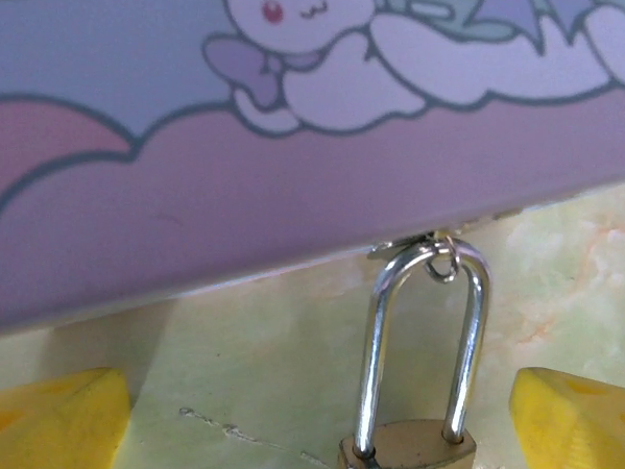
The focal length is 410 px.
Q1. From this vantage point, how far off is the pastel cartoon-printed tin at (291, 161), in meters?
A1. Estimated at 0.042 m.

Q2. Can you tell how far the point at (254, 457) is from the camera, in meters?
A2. Its depth is about 0.099 m.

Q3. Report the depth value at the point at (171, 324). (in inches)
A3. Its depth is about 4.0 in.

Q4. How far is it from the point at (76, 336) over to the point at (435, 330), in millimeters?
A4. That's roughly 91 mm.

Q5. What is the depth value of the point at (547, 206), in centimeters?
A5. Roughly 12.7 cm.

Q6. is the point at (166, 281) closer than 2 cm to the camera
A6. No.

